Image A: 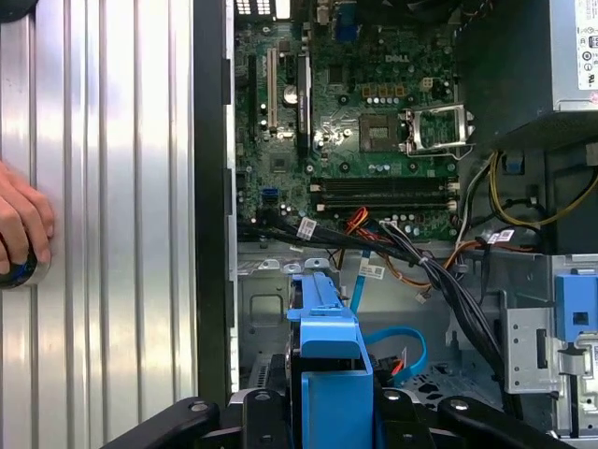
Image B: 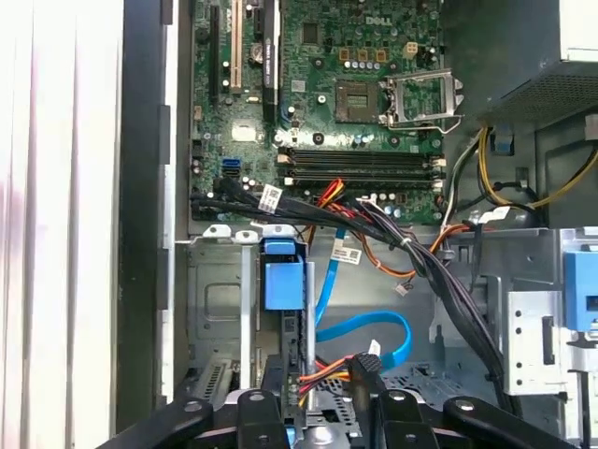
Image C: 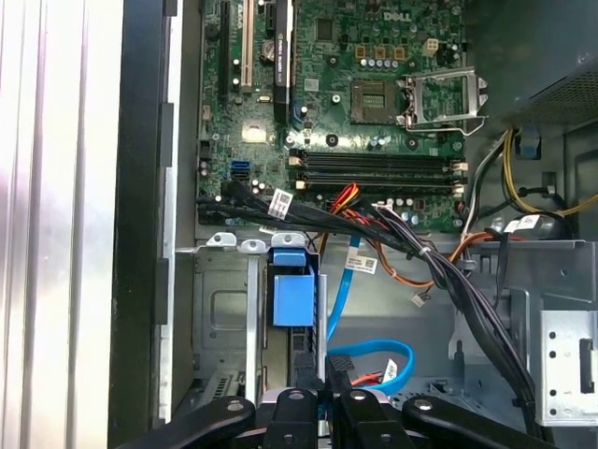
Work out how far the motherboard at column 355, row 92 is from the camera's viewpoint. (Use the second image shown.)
360 millimetres.
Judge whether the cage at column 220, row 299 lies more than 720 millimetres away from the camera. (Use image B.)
No.
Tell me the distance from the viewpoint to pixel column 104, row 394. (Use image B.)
349 millimetres.
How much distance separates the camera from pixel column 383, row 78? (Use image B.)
362 millimetres.
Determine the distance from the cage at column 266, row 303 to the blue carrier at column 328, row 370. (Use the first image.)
305 millimetres.
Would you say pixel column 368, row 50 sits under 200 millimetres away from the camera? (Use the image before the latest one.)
No.
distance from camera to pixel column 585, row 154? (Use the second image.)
327 millimetres.
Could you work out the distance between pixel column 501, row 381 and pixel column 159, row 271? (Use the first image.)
349 millimetres.
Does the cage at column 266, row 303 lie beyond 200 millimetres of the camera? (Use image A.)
Yes.
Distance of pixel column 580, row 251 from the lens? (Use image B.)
214 millimetres.
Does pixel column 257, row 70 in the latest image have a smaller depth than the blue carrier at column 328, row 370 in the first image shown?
No.
